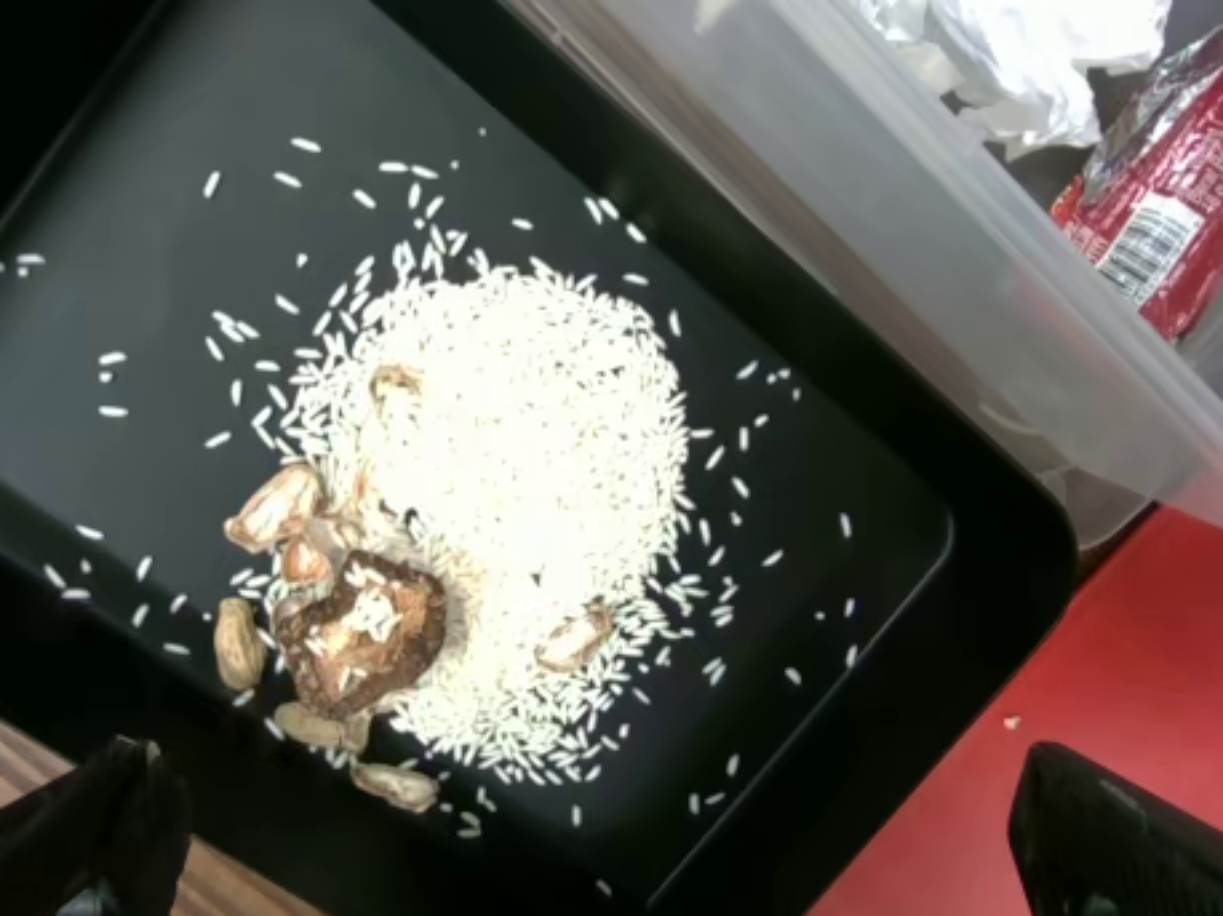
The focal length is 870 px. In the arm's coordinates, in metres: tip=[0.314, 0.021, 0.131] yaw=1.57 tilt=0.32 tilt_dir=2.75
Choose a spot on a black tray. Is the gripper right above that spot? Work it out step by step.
Black tray: at (49, 134)
Going straight down, the gripper lands at: (532, 532)
Gap right in the picture: about -0.112 m
Gap up in the picture: about 0.096 m
Picture right, in the arm's axes = (cos(yaw), sin(yaw)) = (cos(1.57), sin(1.57)) = (0.001, 1.000)
Picture up, in the arm's axes = (-sin(yaw), cos(yaw)) = (-1.000, 0.001)
Move = gap right * picture right + gap up * picture up = -0.112 * (0.001, 1.000) + 0.096 * (-1.000, 0.001) = (-0.096, -0.112) m
Target = tip + move = (0.314, 0.021) + (-0.096, -0.112) = (0.218, -0.091) m
Distance to move = sqrt((-0.096)^2 + (-0.112)^2) = 0.148 m
Lined up (within 0.02 m)? 0.148 >= 0.02, so no
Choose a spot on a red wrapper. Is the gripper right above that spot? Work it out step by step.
Red wrapper: at (1160, 209)
Going straight down, the gripper lands at: (532, 532)
Gap right in the picture: about 0.162 m
Gap up in the picture: about 0.085 m
Picture right, in the arm's axes = (cos(yaw), sin(yaw)) = (cos(1.57), sin(1.57)) = (0.001, 1.000)
Picture up, in the arm's axes = (-sin(yaw), cos(yaw)) = (-1.000, 0.001)
Move = gap right * picture right + gap up * picture up = 0.162 * (0.001, 1.000) + 0.085 * (-1.000, 0.001) = (-0.085, 0.162) m
Target = tip + move = (0.314, 0.021) + (-0.085, 0.162) = (0.229, 0.183) m
Distance to move = sqrt((-0.085)^2 + 0.162^2) = 0.183 m
Lined up (within 0.02 m)? 0.183 >= 0.02, so no
